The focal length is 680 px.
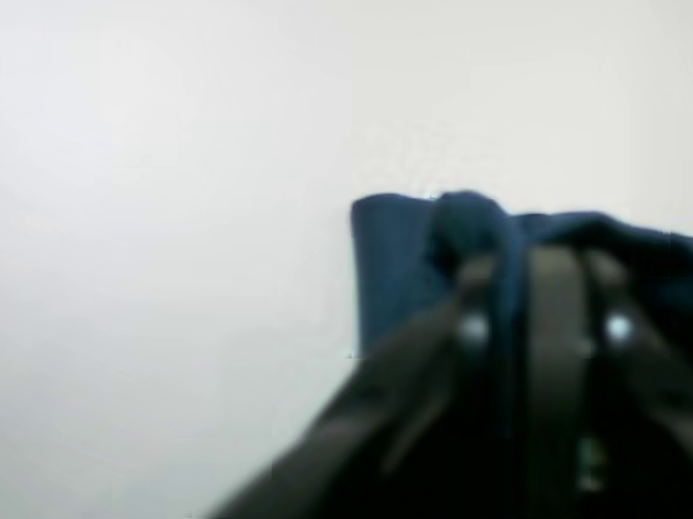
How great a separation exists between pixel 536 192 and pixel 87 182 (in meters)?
0.097

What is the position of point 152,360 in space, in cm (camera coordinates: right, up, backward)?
(-3.4, -1.9, -13.8)

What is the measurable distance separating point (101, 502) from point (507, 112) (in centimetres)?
12.4

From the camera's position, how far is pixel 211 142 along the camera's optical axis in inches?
6.05

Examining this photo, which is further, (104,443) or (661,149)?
(661,149)

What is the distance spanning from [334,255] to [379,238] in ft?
0.034

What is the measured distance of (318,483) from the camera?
0.234 feet

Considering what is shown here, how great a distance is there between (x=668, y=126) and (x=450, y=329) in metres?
0.131

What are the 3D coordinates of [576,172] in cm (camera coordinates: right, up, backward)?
(6.0, 2.4, -17.4)

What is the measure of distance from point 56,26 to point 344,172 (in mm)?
59

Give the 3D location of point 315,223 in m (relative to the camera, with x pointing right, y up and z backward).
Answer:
(-0.005, 0.007, -0.153)

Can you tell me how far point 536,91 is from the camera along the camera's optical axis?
0.586 feet

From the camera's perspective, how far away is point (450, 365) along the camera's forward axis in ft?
0.294

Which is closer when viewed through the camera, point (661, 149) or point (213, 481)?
point (213, 481)

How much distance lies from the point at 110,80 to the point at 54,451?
0.072 meters

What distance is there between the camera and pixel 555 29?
186 mm

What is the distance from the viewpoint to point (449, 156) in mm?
166

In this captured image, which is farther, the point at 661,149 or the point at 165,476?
the point at 661,149

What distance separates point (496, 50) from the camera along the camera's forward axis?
0.179 m

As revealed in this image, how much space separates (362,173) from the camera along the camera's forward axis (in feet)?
0.523

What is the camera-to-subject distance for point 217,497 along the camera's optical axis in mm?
132
